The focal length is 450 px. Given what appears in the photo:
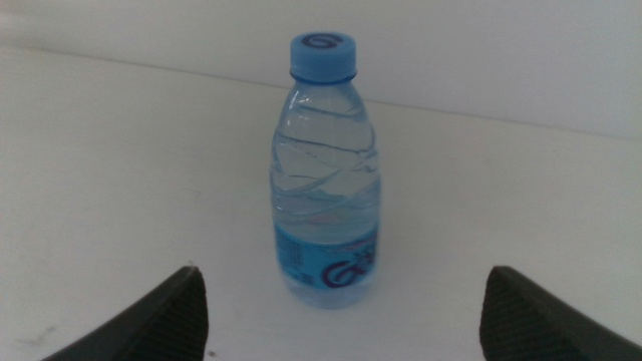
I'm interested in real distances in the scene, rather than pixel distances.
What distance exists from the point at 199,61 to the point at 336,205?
0.407 meters

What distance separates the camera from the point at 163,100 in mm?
535

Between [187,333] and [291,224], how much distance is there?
0.145 meters

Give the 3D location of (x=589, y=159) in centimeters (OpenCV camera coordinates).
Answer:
(25.9, -2.2, 42.9)

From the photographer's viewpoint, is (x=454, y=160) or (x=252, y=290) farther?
(x=454, y=160)

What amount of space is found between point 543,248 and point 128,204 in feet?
1.050

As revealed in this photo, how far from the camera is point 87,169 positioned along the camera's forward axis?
0.411 m

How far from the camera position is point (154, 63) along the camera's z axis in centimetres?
60.2

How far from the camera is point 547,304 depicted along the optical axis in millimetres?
94

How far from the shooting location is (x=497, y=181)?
399 mm

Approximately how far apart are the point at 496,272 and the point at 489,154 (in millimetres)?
348

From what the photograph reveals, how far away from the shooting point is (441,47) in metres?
0.464

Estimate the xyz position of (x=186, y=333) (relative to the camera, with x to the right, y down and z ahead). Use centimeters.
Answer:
(-2.9, 3.4, 10.3)

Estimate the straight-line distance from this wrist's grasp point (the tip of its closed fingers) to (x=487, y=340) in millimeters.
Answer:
38

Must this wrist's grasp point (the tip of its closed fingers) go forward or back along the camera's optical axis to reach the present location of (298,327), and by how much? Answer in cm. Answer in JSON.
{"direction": "forward", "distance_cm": 15.2}

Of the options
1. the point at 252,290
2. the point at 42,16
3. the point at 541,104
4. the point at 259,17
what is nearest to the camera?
the point at 252,290

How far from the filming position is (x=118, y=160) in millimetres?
423

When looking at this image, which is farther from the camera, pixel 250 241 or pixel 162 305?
pixel 250 241

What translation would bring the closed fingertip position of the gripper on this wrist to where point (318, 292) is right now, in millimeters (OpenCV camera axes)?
(-5, 34, 156)

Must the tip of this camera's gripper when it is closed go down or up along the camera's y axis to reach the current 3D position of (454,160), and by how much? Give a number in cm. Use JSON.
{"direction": "up", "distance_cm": 5.3}

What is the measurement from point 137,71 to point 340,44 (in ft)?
1.565

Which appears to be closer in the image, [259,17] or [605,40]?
[605,40]

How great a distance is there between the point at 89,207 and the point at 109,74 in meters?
0.299

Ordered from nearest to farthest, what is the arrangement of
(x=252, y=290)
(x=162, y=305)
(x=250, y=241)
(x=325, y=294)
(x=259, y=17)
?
1. (x=162, y=305)
2. (x=325, y=294)
3. (x=252, y=290)
4. (x=250, y=241)
5. (x=259, y=17)

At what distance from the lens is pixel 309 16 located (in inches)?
19.35

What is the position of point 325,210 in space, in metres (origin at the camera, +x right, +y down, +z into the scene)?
(0.006, 0.014, 0.240)

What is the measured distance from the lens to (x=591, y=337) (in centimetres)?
8.1
